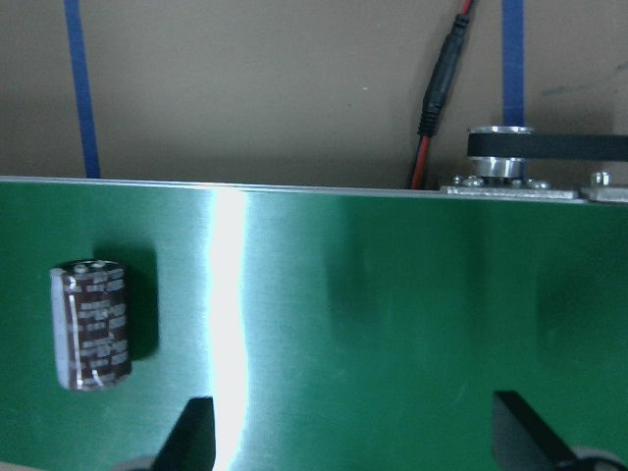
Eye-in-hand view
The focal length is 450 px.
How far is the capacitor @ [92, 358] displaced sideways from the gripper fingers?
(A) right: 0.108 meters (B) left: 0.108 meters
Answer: (B)
